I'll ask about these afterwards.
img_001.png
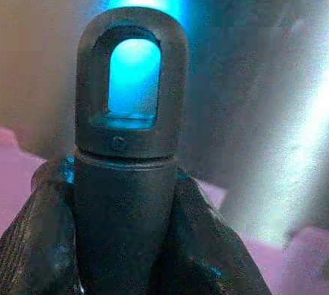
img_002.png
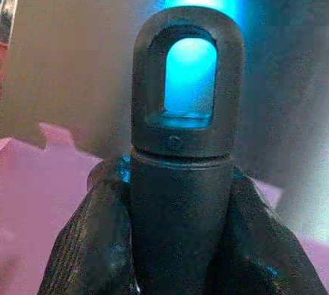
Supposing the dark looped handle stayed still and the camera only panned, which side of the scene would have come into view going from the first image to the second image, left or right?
Left

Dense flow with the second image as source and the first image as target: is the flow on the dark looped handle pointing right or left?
Left

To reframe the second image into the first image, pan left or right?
Right

